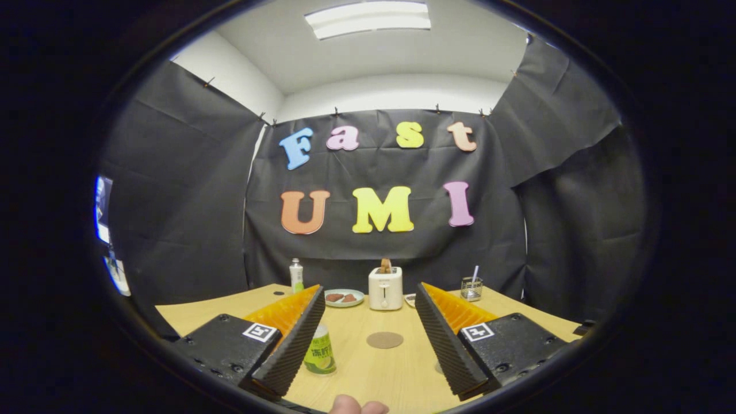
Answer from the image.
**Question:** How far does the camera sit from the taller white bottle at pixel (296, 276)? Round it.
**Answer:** Roughly 70 centimeters.

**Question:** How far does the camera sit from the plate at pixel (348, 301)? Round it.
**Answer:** Roughly 65 centimeters.

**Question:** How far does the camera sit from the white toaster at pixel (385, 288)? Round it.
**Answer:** Roughly 58 centimeters.

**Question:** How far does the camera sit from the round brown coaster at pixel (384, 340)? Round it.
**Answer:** Roughly 35 centimeters.

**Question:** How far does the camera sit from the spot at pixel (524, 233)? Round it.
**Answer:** Roughly 84 centimeters.

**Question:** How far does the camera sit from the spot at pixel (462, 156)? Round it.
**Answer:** Roughly 100 centimeters.

